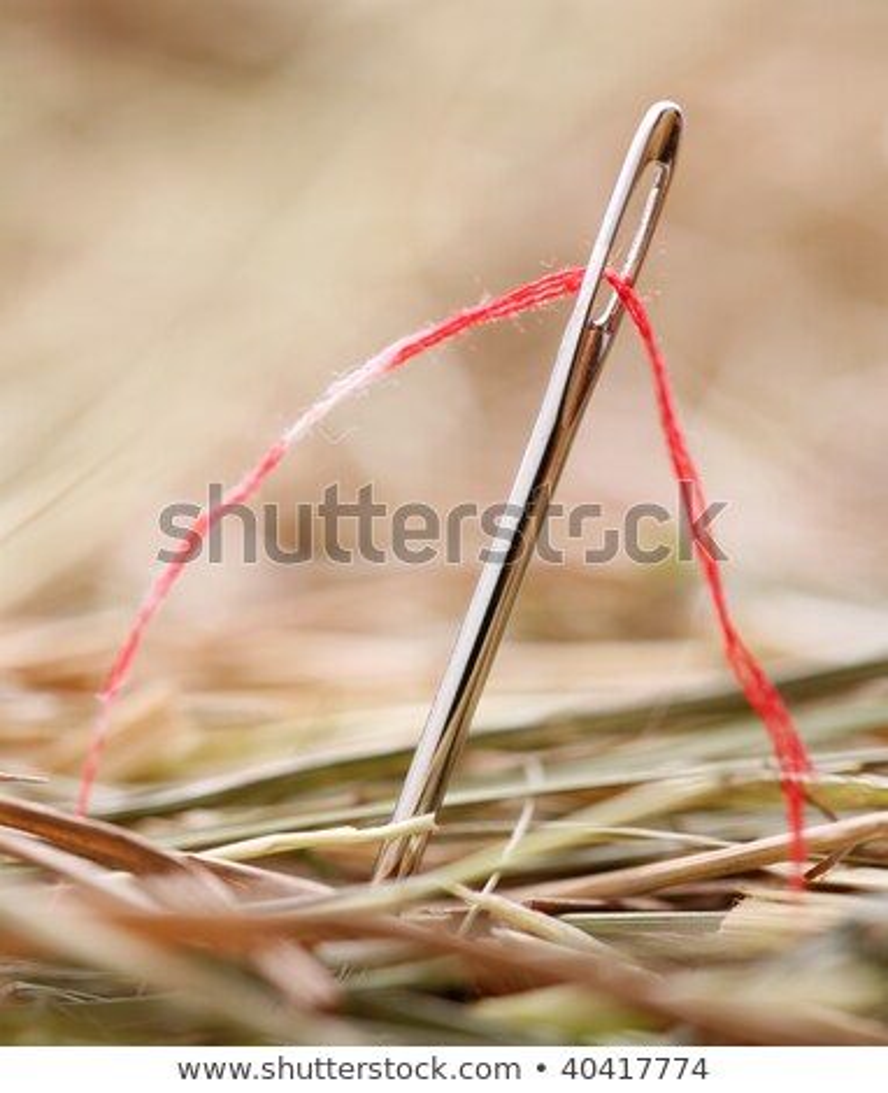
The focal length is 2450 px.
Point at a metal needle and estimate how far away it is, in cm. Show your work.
Pixel: (535, 487)
Edges: (389, 877), (668, 103)
Size in the image = √((668 − 389)² + (877 − 103)²) = 823 px
Real size ≈ 3.2 cm
Distance from the camera = focal length × real size ÷ size in the image = 2450 × 3.2 ÷ 823 = 9.5 cm
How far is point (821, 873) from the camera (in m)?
0.099
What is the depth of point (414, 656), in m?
0.137
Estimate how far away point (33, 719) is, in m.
0.124
